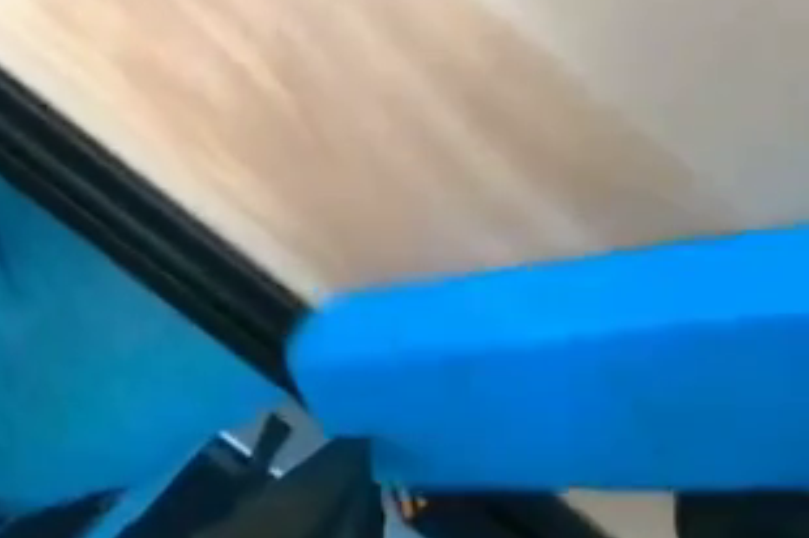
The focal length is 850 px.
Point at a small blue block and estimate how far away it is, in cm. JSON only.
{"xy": [747, 361], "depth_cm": 7.9}
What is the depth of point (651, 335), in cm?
8.1
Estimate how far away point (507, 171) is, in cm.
8.8
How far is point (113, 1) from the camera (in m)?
0.097
